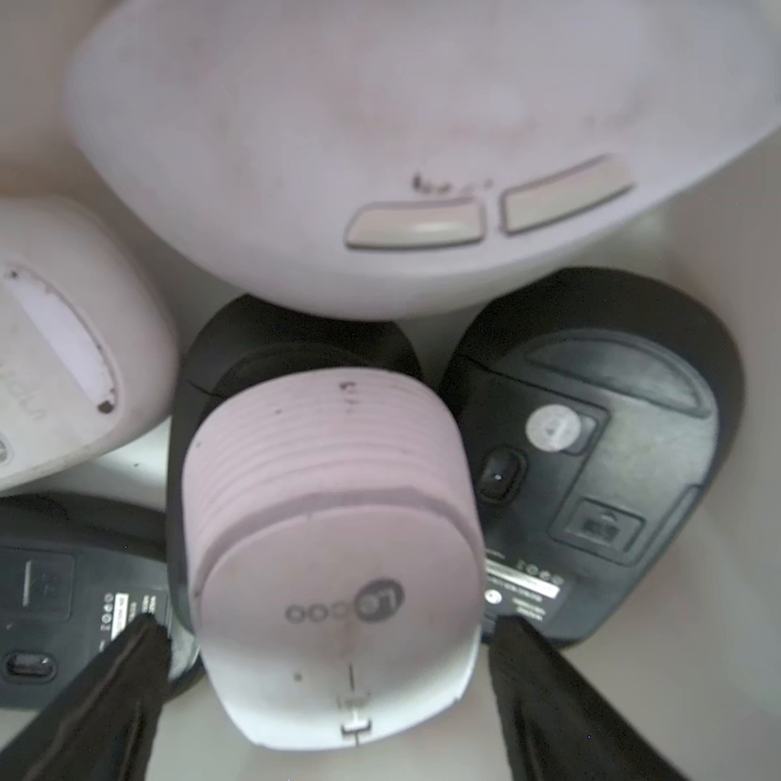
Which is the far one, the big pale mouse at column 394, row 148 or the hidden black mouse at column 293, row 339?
The hidden black mouse.
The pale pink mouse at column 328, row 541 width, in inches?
2 inches.
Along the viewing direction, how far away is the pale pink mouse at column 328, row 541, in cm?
7 centimeters.
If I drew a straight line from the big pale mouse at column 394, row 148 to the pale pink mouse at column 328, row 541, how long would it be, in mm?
56 millimeters.
